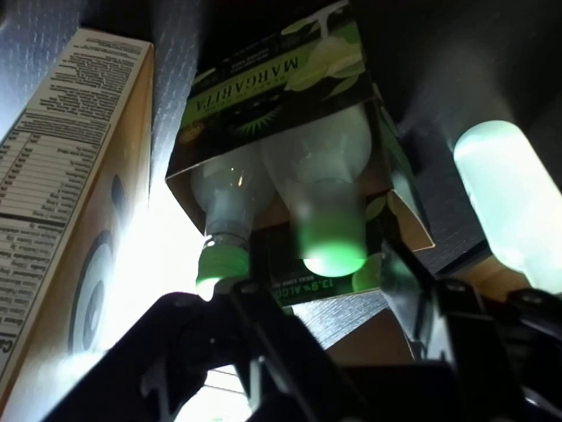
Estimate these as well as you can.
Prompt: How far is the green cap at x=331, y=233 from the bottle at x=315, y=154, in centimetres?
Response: about 4.4 cm

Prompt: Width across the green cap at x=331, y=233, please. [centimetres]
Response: about 2.5 cm

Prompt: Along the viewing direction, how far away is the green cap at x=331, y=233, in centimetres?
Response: about 16.6 cm

